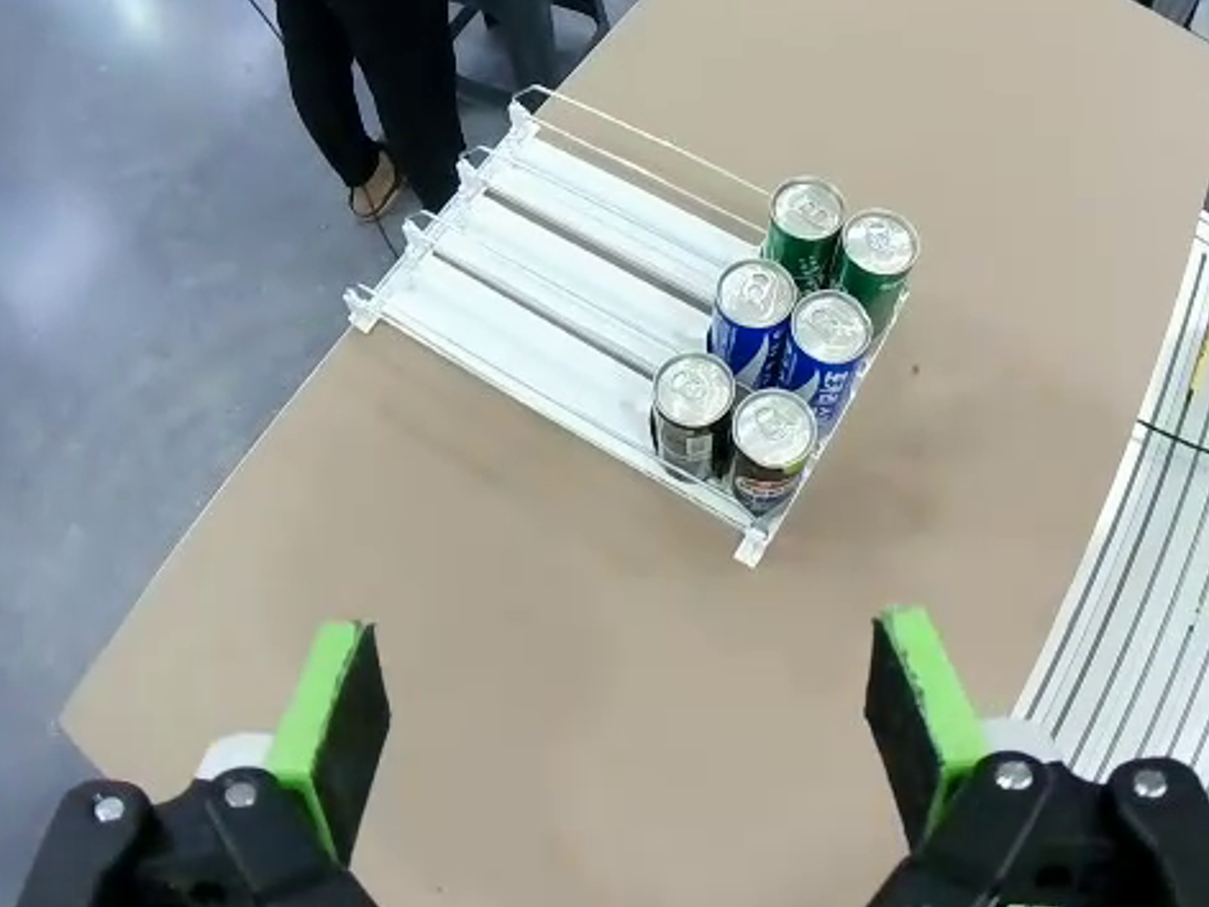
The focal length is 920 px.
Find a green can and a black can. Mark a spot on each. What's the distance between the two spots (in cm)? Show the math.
Green can: at (805, 221), depth ≈ 60.2 cm
Black can: at (690, 416), depth ≈ 56.4 cm
Gap across the image ≈ 14.9 cm
Depth gap = 60.2 - 56.4 = 3.8 cm
Distance = √(gap across the image² + depth gap²) = √(14.9² + 3.8²) = 15.4 cm
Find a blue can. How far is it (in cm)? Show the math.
Position in the image: (746, 336)
Opposite edges: (716, 314), (788, 332)
Apparent size = √((788 - 716)² + (332 - 314)²) = 74 px
Real size ≈ 4.8 cm
Distance from the camera = focal length × real size / apparent size = 920 × 4.8 / 74 = 59.7 cm
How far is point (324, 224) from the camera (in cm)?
187.3
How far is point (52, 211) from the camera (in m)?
1.939
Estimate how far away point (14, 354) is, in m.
1.762
